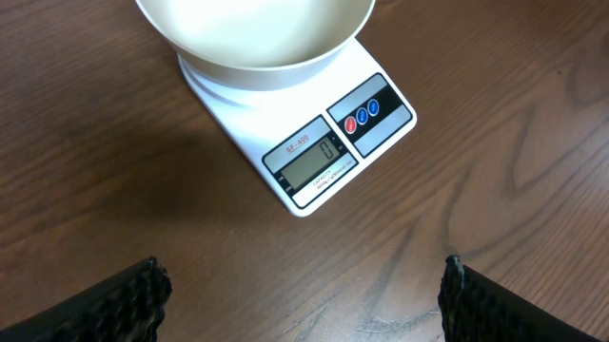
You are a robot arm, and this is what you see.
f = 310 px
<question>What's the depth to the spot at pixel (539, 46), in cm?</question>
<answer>35.5 centimeters.</answer>
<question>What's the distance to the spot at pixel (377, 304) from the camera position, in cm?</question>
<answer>26.6 centimeters.</answer>
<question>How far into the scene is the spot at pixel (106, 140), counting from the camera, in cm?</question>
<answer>27.2 centimeters.</answer>
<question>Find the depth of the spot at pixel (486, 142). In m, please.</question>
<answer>0.316 meters.</answer>
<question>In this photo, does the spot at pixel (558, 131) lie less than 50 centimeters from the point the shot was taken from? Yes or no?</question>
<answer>Yes.</answer>
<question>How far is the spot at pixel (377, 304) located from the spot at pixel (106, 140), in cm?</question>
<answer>27.9 centimeters.</answer>
